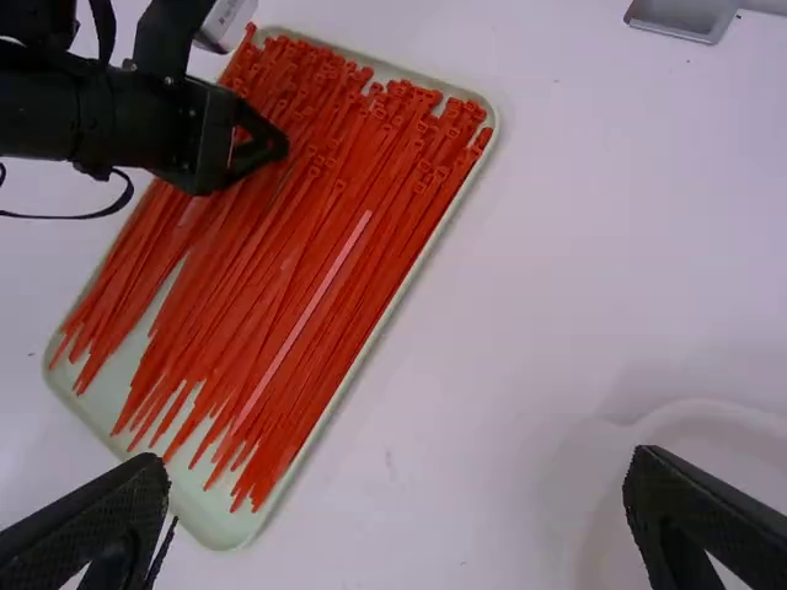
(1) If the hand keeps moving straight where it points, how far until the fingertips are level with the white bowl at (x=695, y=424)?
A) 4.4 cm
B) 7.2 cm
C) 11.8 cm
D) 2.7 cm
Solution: C) 11.8 cm
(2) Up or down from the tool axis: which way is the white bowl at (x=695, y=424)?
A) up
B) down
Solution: B) down
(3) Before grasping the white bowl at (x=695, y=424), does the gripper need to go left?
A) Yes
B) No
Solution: B) No
